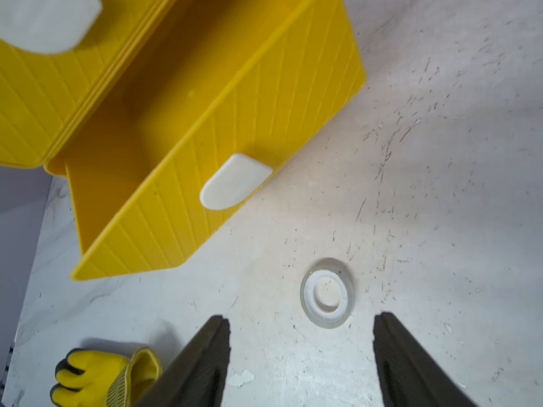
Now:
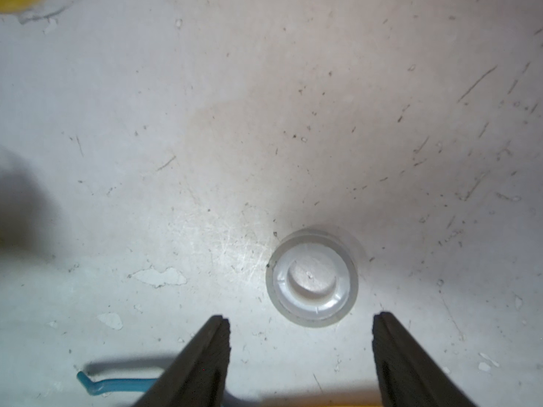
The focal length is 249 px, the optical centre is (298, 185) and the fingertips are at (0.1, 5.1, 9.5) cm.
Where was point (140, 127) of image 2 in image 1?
[220, 286]
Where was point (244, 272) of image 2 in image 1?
[284, 360]
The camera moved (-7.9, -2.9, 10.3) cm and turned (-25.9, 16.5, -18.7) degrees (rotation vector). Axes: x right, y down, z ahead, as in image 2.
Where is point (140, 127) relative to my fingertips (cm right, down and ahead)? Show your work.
In image 1: (220, 286)
Lens distortion: small
Corrected for the turn = (220, 286) rotated by (25.9, -16.5, 18.7) degrees = (125, 130)
Disparity in x = 125 − 140 = -15 px
Pixels from centre = 125 − 298 = -173 px
Depth = (focal length × move right − pixels from centre × move ahead) / disparity = (249 × (-7.9) − (-173) × 10.3) / (-15) = (-1967.1 − (-1781.9)) / (-15) = -185.2 / (-15) = 12.3 cm
Right of the camera ≈ -7.8 cm
Down from the camera ≈ -2.7 cm
Offset = (right, down, depth) − fingertips = (-7.8, -2.7, 12.3) − (0.1, 5.1, 9.5) = (-7.9, -7.8, 2.8) cm
Is that point where the fingertips would close? no
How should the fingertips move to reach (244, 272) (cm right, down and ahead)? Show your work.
In image 1: (284, 360)
Lens distortion: small, but non-square pixels can throw off triangulation
Depth ≈ 13.9 cm
Right of the camera ≈ -3.0 cm
Down from the camera ≈ 4.6 cm
Offset = (right, down, depth) − fingertips = (-3.0, 4.6, 13.9) − (0.1, 5.1, 9.5) = (-3.1, -0.5, 4.4) cm
Is that point where the fingertips would close? no
